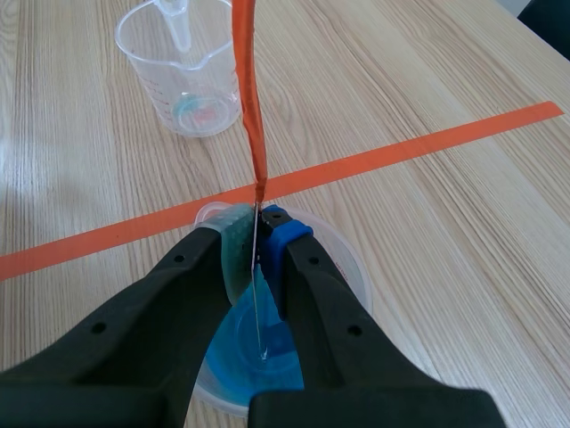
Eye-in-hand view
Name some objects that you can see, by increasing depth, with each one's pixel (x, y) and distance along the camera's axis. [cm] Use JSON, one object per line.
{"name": "clear plastic measuring cup", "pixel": [226, 380], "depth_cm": 20.0}
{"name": "clear plastic bowl", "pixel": [207, 389], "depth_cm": 20.7}
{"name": "orange tape strip", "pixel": [76, 246], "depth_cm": 26.4}
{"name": "clear plastic measuring cup", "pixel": [181, 52], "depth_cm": 31.4}

